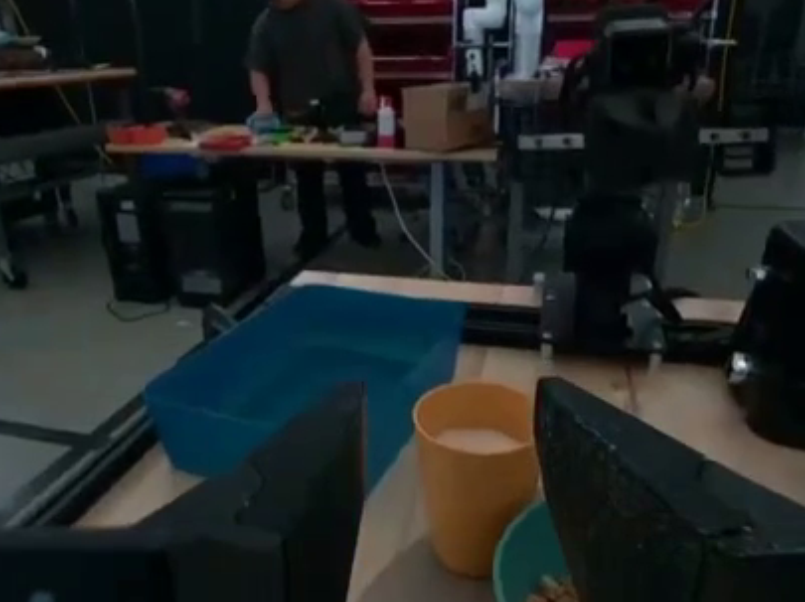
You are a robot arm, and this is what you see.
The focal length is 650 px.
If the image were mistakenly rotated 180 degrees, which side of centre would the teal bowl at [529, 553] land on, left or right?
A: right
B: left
B
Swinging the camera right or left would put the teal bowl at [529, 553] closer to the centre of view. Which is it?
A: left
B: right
B
